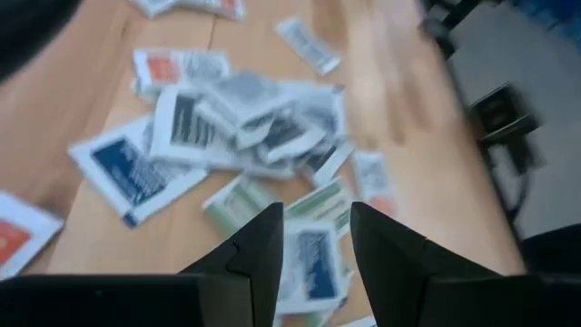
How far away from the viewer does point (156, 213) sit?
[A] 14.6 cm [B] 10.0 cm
A
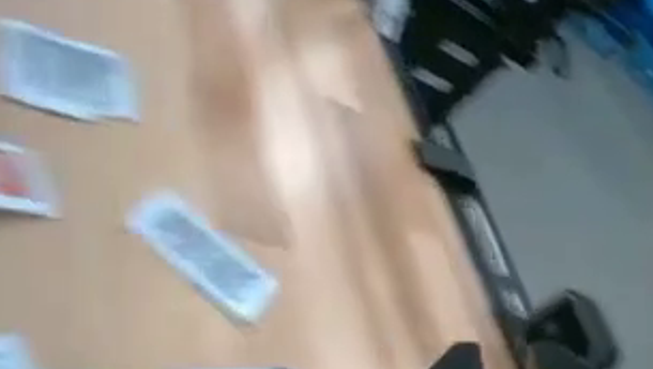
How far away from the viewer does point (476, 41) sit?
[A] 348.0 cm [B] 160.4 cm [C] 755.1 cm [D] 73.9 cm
D
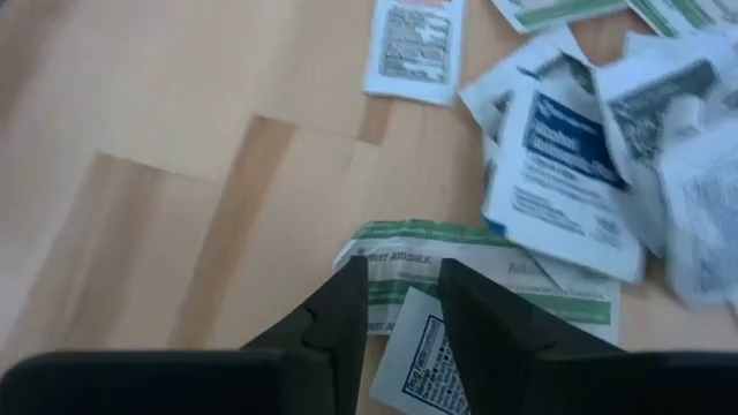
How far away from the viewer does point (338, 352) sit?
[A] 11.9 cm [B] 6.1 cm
B
